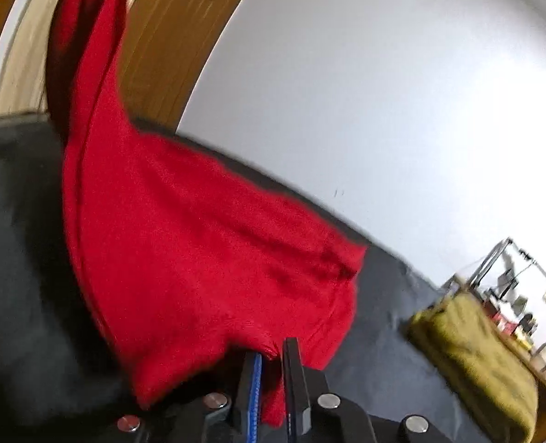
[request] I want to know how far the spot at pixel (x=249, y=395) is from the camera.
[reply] That's 2.9 in.
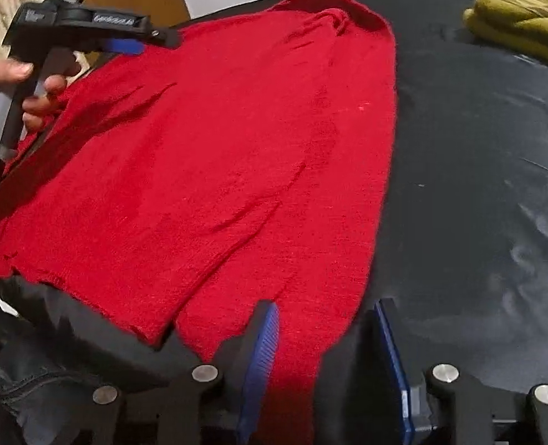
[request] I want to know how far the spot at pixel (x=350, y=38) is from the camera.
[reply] That's 11.7 in.
